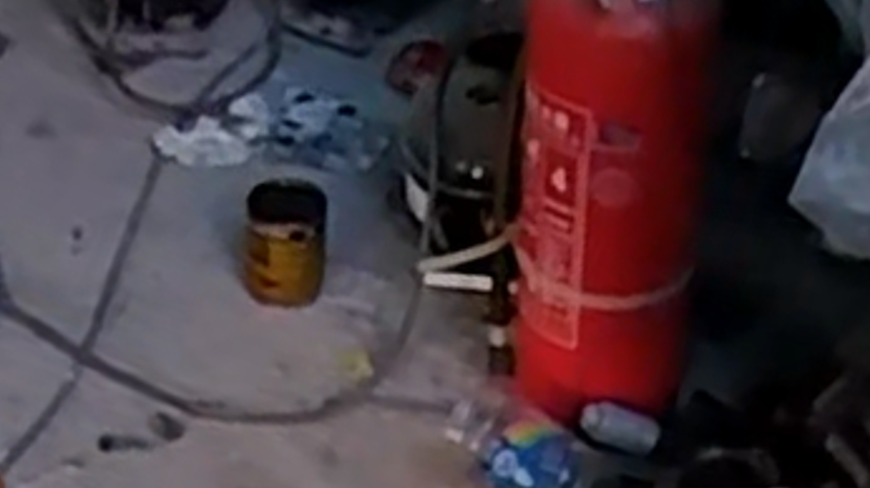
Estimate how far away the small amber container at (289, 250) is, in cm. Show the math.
Edges: (289, 178), (280, 306)
Actual size ≈ 10.6 cm
Size in pixels = √((289 - 280)² + (306 - 178)²) = 128 px
Focal length ≈ 1680 px
Distance = focal length × actual size / size in pixels = 1680 × 10.6 / 128 = 139.1 cm
